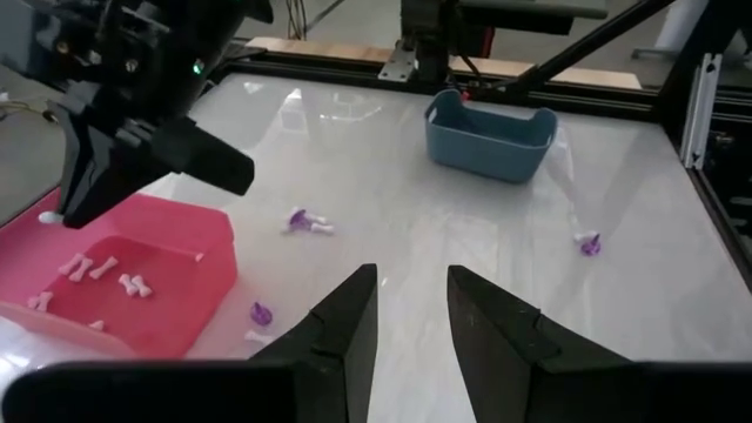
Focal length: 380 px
Horizontally, the gripper falls on this side of the white bone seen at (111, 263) in the photo: right
The sideways direction that takes the gripper away from the pink bin seen at (166, 236) is right.
The grey-blue bin seen at (484, 142) lies, in relation to the white bone, on the right side of it in the image.
For the grey-blue bin seen at (484, 142) versus the pink bin seen at (166, 236) in the camera frame, the vertical direction is up.
Along the image's vertical axis, the grey-blue bin seen at (484, 142) is displaced from the white bone in this direction: up.
